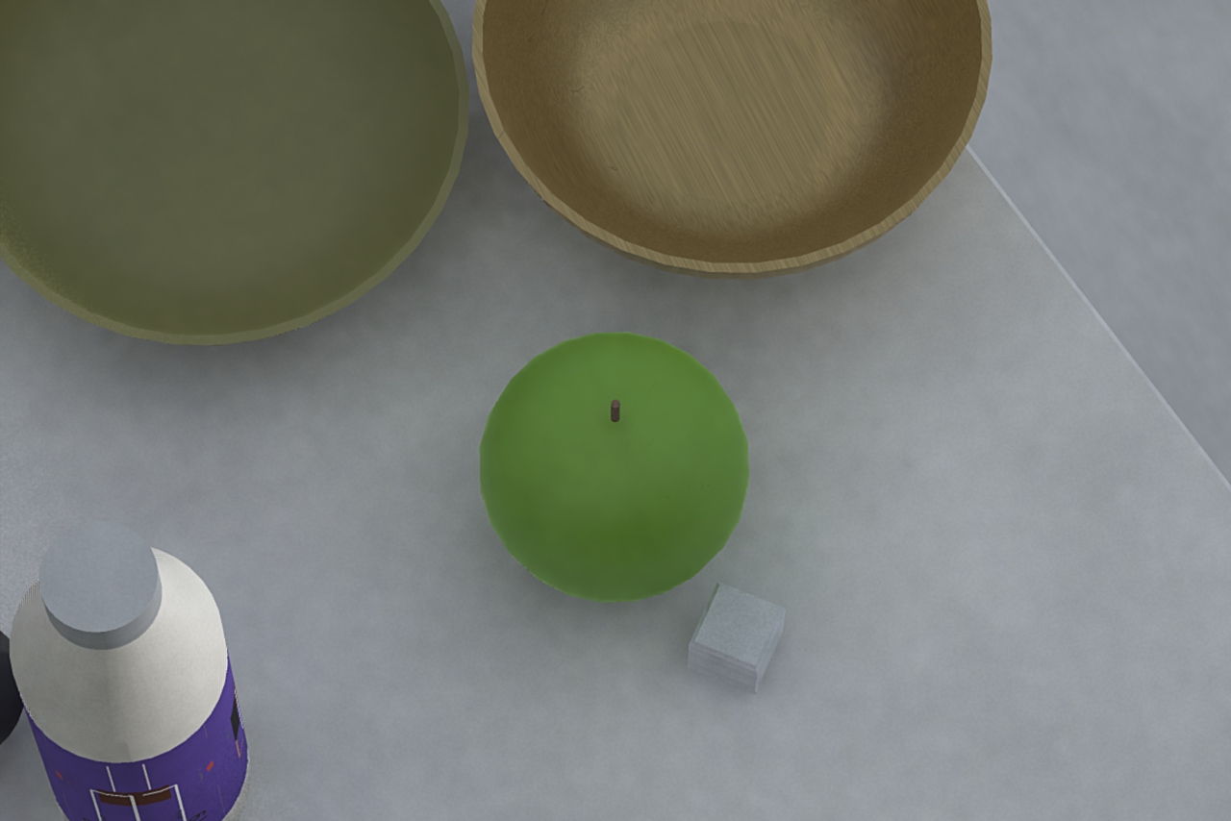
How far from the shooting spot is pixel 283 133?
133.8 centimetres

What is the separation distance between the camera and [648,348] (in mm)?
1247

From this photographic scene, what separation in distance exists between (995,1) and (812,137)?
52.5 centimetres

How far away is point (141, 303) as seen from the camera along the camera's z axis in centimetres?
130.5

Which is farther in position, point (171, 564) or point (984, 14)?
point (984, 14)

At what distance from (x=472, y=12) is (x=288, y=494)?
0.549 ft

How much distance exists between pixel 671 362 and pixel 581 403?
30mm

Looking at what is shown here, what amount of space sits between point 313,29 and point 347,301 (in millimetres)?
108

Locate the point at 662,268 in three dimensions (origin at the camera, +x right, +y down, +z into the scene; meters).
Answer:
(0.013, -0.041, 1.278)

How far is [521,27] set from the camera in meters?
1.326

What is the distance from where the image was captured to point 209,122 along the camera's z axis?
133.9 cm

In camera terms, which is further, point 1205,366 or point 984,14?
point 1205,366

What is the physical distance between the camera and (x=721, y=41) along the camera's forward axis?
135.1cm

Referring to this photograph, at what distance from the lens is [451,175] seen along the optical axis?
129.7 cm

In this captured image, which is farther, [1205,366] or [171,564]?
[1205,366]

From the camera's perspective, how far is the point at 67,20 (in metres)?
1.339

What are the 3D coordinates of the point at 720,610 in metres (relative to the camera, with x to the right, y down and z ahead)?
(0.030, 0.057, 1.260)
